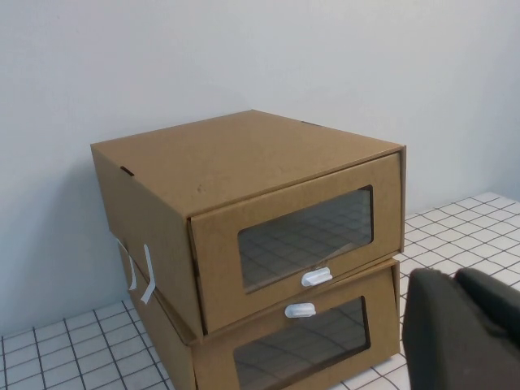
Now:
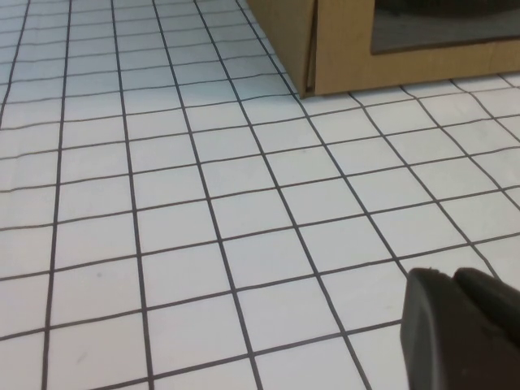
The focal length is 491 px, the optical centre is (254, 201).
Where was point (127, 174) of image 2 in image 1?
out of view
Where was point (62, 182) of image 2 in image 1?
out of view
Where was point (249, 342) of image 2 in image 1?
out of view
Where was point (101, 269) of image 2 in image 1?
out of view
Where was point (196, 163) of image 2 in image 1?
out of view
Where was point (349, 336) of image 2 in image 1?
out of view
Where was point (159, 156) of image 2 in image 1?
out of view
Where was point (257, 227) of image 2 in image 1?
out of view
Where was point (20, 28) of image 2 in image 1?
out of view
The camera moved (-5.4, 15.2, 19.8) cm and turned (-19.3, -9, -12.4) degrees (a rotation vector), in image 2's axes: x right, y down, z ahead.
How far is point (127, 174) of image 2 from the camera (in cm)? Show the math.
Same point in image 1: out of view, so can't triangulate
Depth ~ 34.0 cm
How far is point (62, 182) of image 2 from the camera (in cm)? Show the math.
Same point in image 1: out of view, so can't triangulate
Depth ~ 33.2 cm
